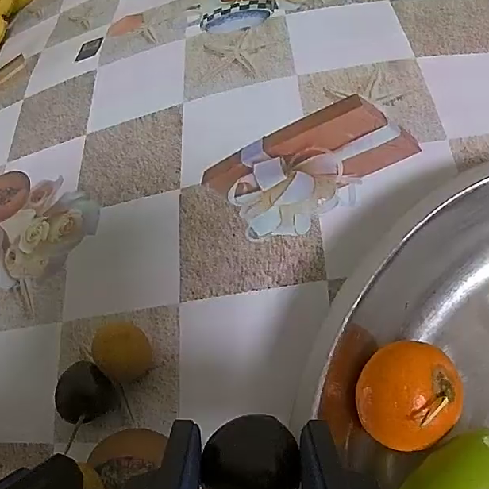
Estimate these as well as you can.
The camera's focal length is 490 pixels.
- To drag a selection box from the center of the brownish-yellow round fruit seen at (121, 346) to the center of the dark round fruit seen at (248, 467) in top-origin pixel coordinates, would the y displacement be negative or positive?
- Positive
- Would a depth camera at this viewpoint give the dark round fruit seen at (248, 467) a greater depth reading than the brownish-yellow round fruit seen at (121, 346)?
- No
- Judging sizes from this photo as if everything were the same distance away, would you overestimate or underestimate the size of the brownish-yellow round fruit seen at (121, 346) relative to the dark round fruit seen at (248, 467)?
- Underestimate
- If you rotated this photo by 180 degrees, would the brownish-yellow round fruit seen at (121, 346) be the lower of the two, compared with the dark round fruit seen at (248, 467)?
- Yes
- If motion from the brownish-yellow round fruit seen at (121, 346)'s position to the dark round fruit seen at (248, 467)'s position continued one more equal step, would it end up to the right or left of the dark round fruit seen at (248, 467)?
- Right
